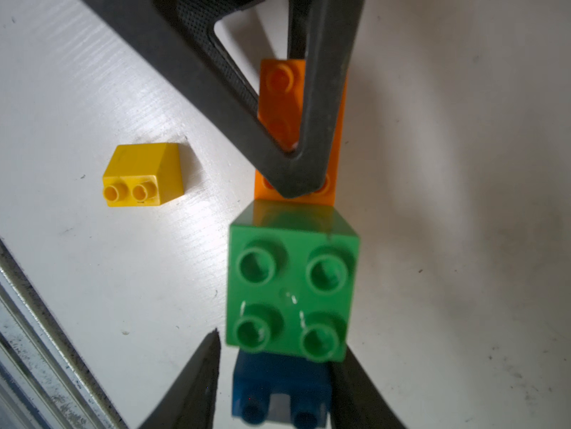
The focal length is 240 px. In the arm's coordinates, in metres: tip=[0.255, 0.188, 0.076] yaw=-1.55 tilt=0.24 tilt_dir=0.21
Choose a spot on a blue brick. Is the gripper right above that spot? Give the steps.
Blue brick: pixel (279, 390)
Where the gripper would land: (266, 348)
Gap right in the image ~ 0.004 m
Gap up in the image ~ 0.007 m (as if seen from straight overhead; perspective puts the point's pixel below the landing spot)
Image right, in the arm's axes = (cos(yaw), sin(yaw)) = (cos(-1.55), sin(-1.55)) = (0.021, -1.000)
Image up, in the arm's axes = (-sin(yaw), cos(yaw)) = (1.000, 0.021)
Move = gap right * image right + gap up * image up = 0.004 * (0.021, -1.000) + 0.007 * (1.000, 0.021) = (0.007, -0.004) m
Target = tip + move = (0.255, 0.188) + (0.007, -0.004) = (0.262, 0.184) m
Distance to move = sqrt(0.007**2 + (-0.004)**2) = 0.008 m
Lined up (within 0.02 m)? 0.008 < 0.02, so yes
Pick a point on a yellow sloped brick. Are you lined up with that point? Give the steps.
Yellow sloped brick: pixel (141, 174)
Where the gripper would land: (266, 348)
Gap right in the image ~ -0.070 m
Gap up in the image ~ 0.059 m
Image right, in the arm's axes = (cos(yaw), sin(yaw)) = (cos(-1.55), sin(-1.55)) = (0.021, -1.000)
Image up, in the arm's axes = (-sin(yaw), cos(yaw)) = (1.000, 0.021)
Move = gap right * image right + gap up * image up = -0.070 * (0.021, -1.000) + 0.059 * (1.000, 0.021) = (0.058, 0.071) m
Target = tip + move = (0.255, 0.188) + (0.058, 0.071) = (0.313, 0.259) m
Distance to move = sqrt(0.058**2 + 0.071**2) = 0.092 m
Lined up (within 0.02 m)? 0.092 >= 0.02, so no
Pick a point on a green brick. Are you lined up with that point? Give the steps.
Green brick: pixel (290, 289)
Where the gripper would land: (266, 348)
Gap right in the image ~ 0.007 m
Gap up in the image ~ 0.037 m
Image right, in the arm's axes = (cos(yaw), sin(yaw)) = (cos(-1.55), sin(-1.55)) = (0.021, -1.000)
Image up, in the arm's axes = (-sin(yaw), cos(yaw)) = (1.000, 0.021)
Move = gap right * image right + gap up * image up = 0.007 * (0.021, -1.000) + 0.037 * (1.000, 0.021) = (0.037, -0.006) m
Target = tip + move = (0.255, 0.188) + (0.037, -0.006) = (0.292, 0.182) m
Distance to move = sqrt(0.037**2 + (-0.006)**2) = 0.037 m
Lined up (within 0.02 m)? 0.037 >= 0.02, so no
